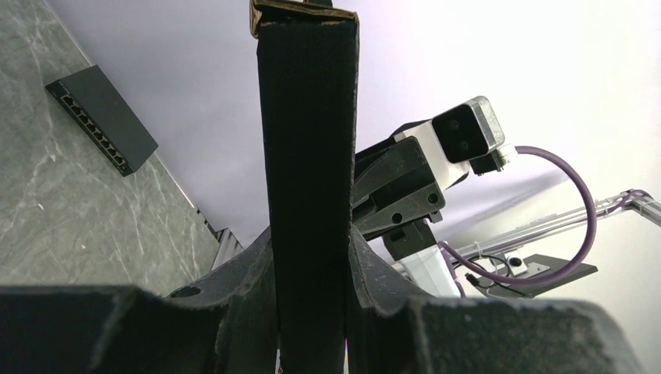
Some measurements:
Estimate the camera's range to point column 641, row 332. 122.8 cm
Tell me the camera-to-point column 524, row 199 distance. 87.4 cm
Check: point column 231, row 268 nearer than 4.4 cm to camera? no
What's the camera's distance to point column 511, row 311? 3.3 cm
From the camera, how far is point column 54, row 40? 51.0 cm
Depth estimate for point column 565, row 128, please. 74.2 cm
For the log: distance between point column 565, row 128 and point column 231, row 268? 86.7 cm
